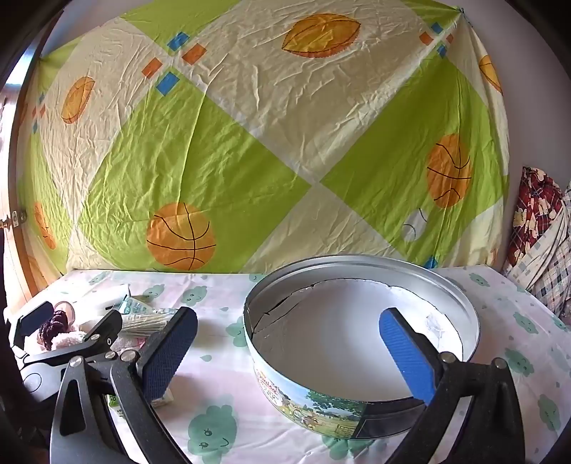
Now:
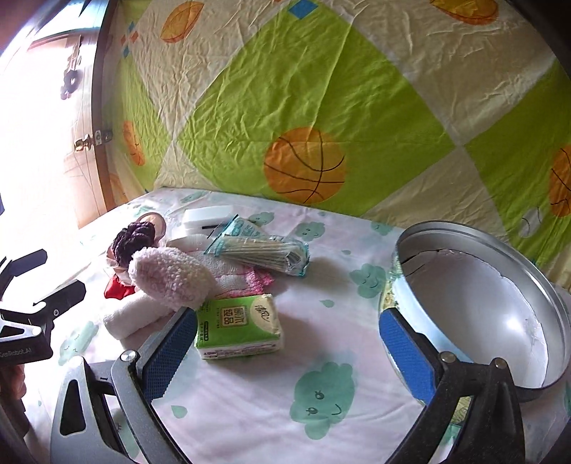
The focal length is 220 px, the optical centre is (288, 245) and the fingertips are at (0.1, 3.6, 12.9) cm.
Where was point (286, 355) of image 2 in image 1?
[177, 405]
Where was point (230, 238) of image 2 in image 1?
[123, 316]
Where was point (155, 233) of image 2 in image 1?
[68, 320]
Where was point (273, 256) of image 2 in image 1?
[156, 327]
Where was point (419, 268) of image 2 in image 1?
[293, 308]
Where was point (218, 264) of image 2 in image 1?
[117, 340]
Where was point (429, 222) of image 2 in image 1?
[293, 264]
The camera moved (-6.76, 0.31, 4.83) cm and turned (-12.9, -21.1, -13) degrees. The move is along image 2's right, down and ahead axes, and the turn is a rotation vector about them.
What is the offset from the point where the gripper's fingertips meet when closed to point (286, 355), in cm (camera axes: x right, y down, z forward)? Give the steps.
Same point in image 1: (177, 405)
Lens distortion: too large to triangulate
Depth by eye ≈ 16.6 cm
Right of the camera ≈ -0.1 cm
Down from the camera ≈ 9.1 cm
From the fingertips = (right, down, depth) - fingertips = (-0.1, 9.1, 16.6) - (0.1, 3.6, 12.9) = (-0.2, 5.5, 3.7) cm
Between the fingers? no
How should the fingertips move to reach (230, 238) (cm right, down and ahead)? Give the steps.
Same point in image 1: (123, 316)
Lens distortion: too large to triangulate
Depth by eye ≈ 25.4 cm
Right of the camera ≈ -6.9 cm
Down from the camera ≈ -0.9 cm
From the fingertips = (right, down, depth) - fingertips = (-6.9, -0.9, 25.4) - (0.1, 3.6, 12.9) = (-7.0, -4.5, 12.5) cm
Between the fingers? no
